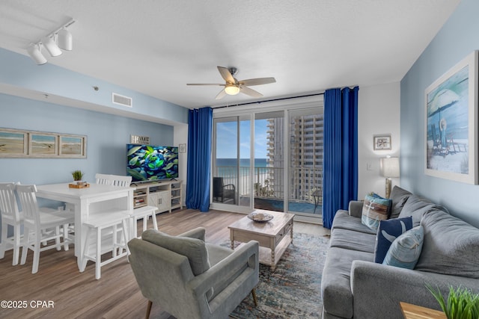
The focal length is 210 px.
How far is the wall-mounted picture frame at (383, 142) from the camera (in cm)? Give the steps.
Edge pixels: (373, 142), (391, 142)
Real size ≈ 31.7 cm
Apparent size = 391 - 373 = 18 px
Distance = focal length · real size / apparent size = 210 · 31.7 / 18 = 369.8 cm
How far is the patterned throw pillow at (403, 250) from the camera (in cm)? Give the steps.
Edge pixels: (419, 225), (401, 268)
Real size ≈ 30.0 cm
Apparent size = √((419 - 401)² + (268 - 225)²) = 47 px
Distance = focal length · real size / apparent size = 210 · 30.0 / 47 = 134.0 cm
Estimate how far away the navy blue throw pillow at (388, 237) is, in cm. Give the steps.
Edge pixels: (411, 216), (374, 261)
Real size ≈ 44.7 cm
Apparent size = √((411 - 374)² + (261 - 216)²) = 58 px
Distance = focal length · real size / apparent size = 210 · 44.7 / 58 = 161.8 cm
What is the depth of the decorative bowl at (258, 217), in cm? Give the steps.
Edge pixels: (247, 215), (272, 219)
Real size ≈ 33.7 cm
Apparent size = √((272 - 247)² + (219 - 215)²) = 25 px
Distance = focal length · real size / apparent size = 210 · 33.7 / 25 = 283.1 cm
